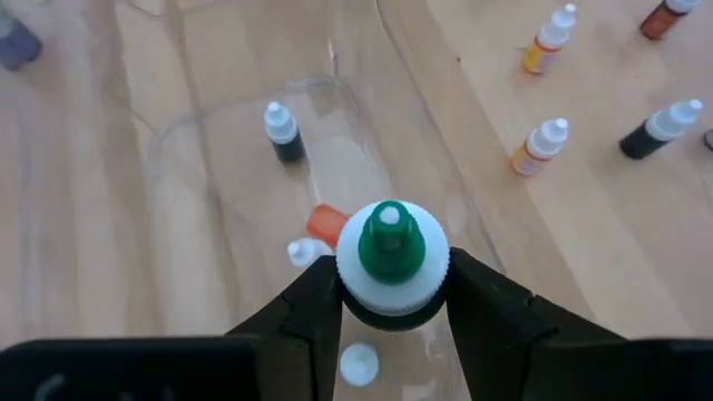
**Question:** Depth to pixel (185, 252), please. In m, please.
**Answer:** 0.221

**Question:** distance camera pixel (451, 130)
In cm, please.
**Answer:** 24.8

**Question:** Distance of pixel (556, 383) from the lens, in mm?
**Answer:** 53

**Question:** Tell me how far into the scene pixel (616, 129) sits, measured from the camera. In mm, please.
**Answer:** 246

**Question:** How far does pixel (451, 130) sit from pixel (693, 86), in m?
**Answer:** 0.181

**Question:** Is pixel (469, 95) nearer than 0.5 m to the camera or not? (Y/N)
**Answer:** Y

